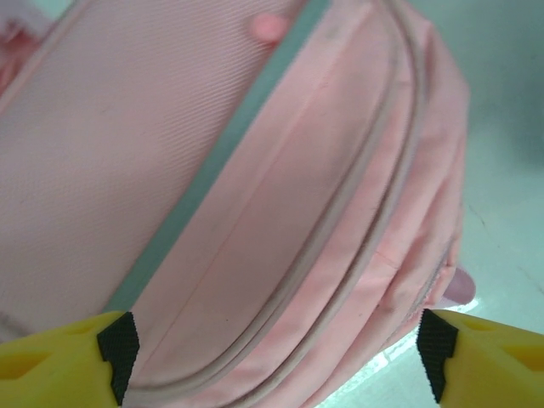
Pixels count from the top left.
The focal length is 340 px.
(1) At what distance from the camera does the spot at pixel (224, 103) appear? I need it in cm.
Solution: 15.7 centimetres
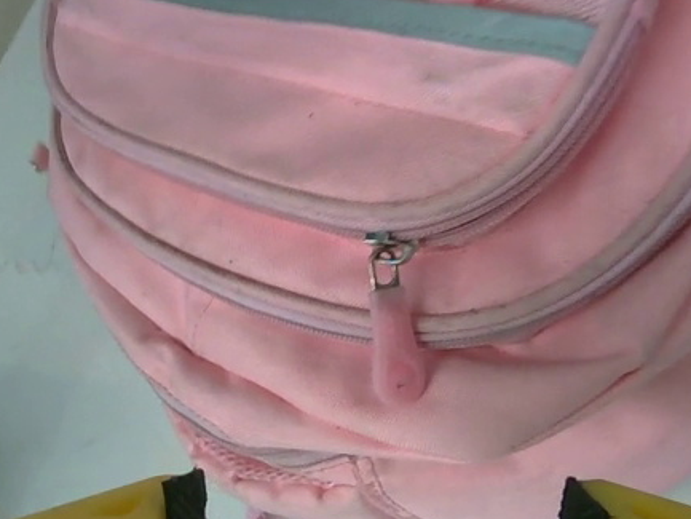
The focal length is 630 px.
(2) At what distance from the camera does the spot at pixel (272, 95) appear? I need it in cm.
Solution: 18.1 centimetres
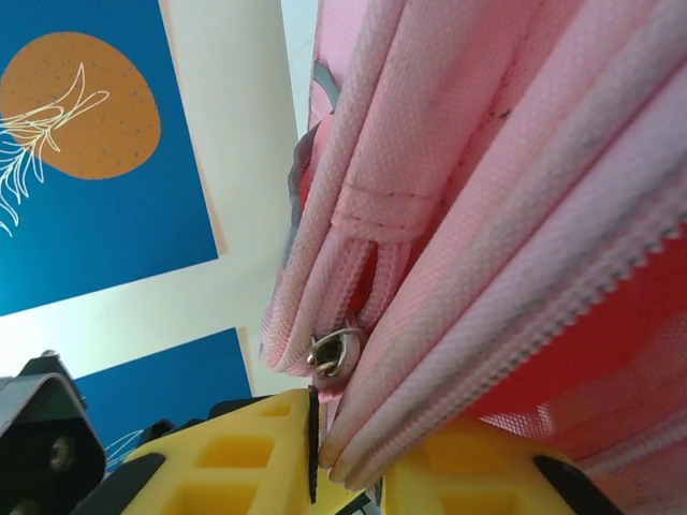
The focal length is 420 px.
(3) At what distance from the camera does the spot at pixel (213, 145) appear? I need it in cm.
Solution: 56.3 centimetres
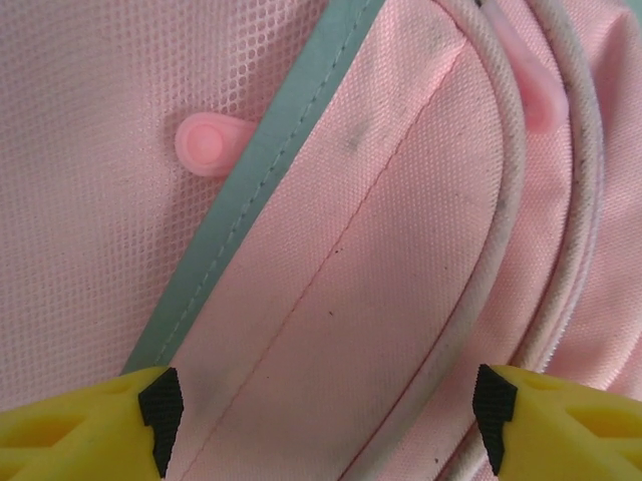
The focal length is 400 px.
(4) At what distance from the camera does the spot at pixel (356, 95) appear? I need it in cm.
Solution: 8.6 centimetres
